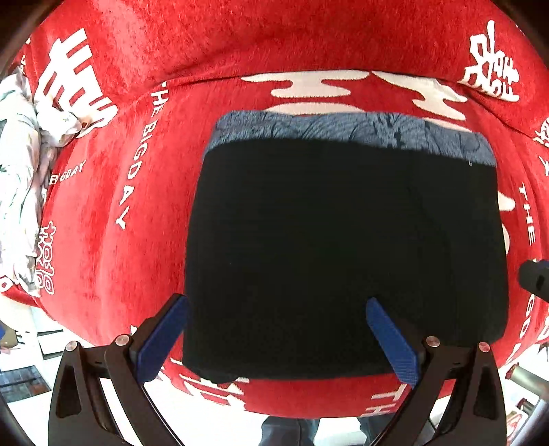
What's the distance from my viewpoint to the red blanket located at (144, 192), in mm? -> 239 mm.
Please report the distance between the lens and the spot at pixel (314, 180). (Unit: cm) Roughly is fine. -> About 13 cm.
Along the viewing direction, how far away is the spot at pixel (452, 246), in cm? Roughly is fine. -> It's about 11 cm away.
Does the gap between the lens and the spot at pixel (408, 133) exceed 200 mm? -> no
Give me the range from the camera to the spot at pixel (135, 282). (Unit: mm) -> Maybe 215 mm.
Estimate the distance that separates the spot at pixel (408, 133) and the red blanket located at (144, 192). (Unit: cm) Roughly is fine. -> roughly 30 cm
